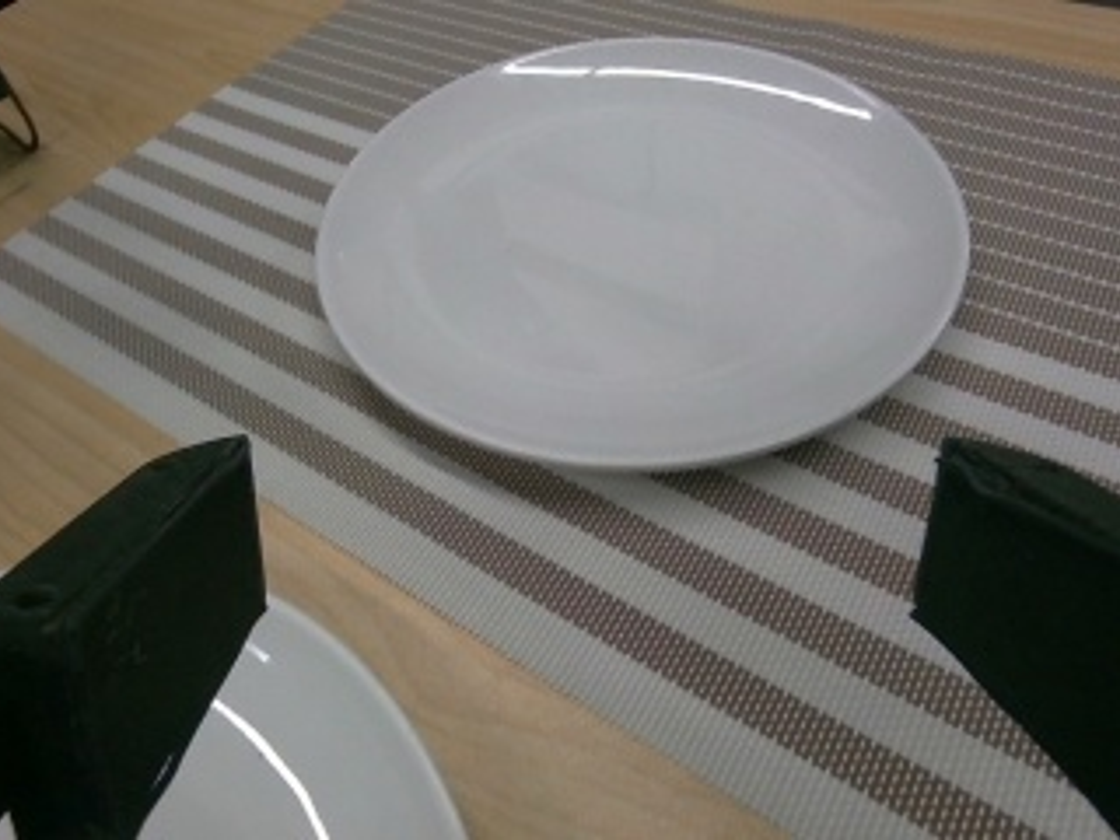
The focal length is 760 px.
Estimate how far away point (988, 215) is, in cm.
24.8
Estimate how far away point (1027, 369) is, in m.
0.211
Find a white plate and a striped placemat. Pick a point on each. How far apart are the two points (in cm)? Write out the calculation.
White plate: pixel (642, 239), depth ≈ 25.5 cm
Striped placemat: pixel (1114, 211), depth ≈ 24.4 cm
Difference across the image ≈ 15.2 cm
Depth difference = 25.5 - 24.4 = 1.1 cm
Distance = √(difference across the image² + depth difference²) = √(15.2² + 1.1²) = 15.2 cm
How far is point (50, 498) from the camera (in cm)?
22.2
